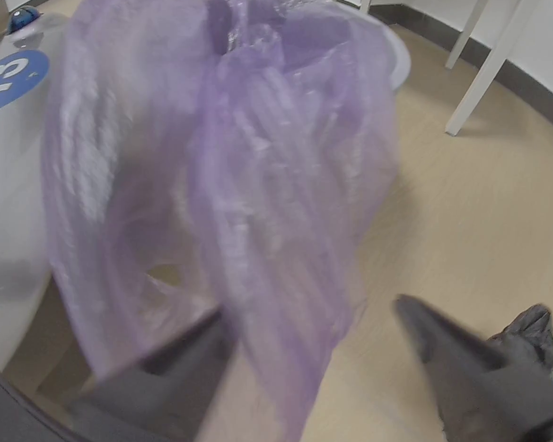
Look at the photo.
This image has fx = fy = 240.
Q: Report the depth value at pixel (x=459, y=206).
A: approx. 347mm
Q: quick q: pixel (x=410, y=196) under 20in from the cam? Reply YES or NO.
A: YES
